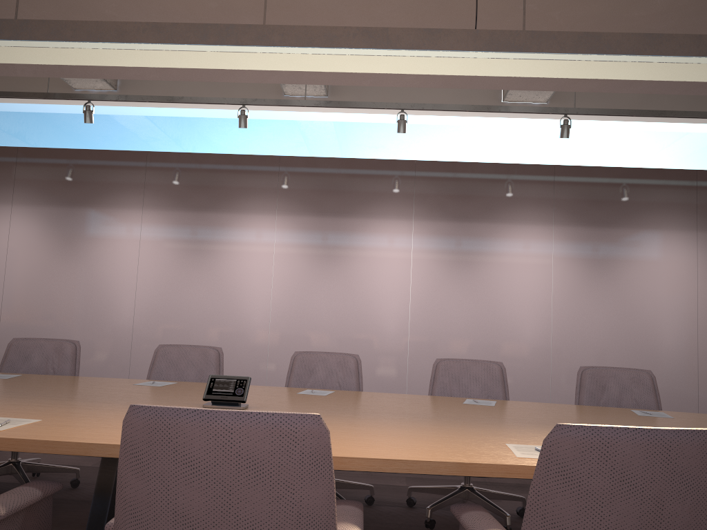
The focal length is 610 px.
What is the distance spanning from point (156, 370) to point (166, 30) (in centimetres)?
228

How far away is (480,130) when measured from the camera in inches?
287

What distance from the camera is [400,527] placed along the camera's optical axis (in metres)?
3.53

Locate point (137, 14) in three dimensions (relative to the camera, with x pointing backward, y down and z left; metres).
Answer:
(-4.00, -1.63, 1.41)

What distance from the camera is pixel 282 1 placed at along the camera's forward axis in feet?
12.3

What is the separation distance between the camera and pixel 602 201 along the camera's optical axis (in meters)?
6.81

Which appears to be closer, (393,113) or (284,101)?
(284,101)

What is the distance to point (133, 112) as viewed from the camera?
7.52 m

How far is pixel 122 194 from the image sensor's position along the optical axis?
7086mm

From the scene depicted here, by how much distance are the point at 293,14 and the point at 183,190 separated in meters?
3.60

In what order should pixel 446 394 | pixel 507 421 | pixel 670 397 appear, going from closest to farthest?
pixel 507 421, pixel 446 394, pixel 670 397

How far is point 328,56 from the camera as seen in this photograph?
2869 millimetres

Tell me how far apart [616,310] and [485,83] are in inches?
128

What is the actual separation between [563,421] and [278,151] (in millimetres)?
5348

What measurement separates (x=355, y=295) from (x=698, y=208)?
3903mm

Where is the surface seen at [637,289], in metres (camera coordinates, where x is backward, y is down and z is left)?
(-6.70, 0.27, -3.11)

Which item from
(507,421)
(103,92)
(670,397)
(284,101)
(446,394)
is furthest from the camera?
(103,92)

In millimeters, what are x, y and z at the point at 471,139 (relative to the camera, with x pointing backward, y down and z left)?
(-7288, -1492, -1401)

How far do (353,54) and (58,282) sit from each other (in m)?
5.50

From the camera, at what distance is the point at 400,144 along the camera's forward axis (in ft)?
24.0

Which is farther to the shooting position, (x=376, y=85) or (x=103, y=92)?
(x=103, y=92)

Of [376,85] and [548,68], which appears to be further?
[376,85]

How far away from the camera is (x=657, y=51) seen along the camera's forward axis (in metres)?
2.77
